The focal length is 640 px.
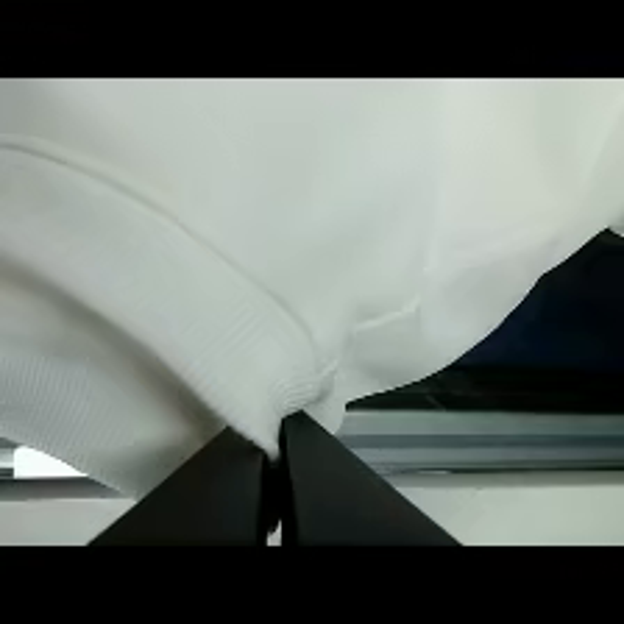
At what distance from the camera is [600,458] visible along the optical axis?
1.319ft

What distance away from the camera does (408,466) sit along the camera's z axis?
368 mm

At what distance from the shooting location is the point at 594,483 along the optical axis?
1.345ft

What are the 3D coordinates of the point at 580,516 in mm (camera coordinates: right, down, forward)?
(203, 114, 419)

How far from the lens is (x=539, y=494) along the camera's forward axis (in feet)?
1.321

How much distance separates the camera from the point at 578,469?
1.316ft

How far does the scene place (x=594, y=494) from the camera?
41.4 centimetres

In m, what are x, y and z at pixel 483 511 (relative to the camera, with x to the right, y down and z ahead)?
(0.132, 0.105, 0.398)

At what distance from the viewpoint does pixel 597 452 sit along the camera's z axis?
15.75 inches

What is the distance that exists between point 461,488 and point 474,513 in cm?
2.5

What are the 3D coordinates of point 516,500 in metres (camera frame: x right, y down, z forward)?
(0.154, 0.099, 0.400)

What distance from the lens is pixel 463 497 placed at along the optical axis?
389 mm

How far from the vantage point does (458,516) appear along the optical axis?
394 mm
